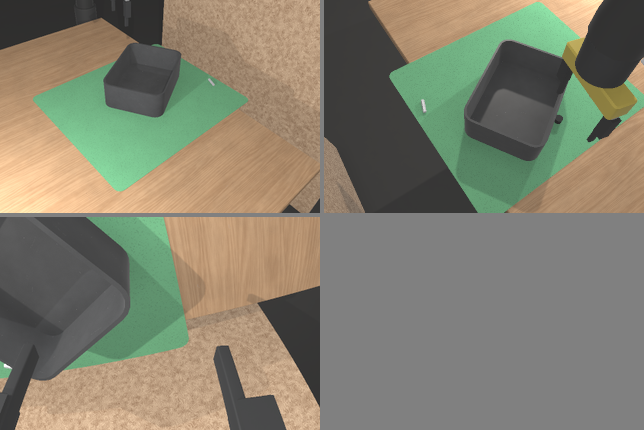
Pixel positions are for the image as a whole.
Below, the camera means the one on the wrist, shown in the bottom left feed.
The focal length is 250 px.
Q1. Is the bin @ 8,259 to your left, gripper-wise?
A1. Yep

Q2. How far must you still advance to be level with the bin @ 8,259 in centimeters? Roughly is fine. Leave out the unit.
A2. 16

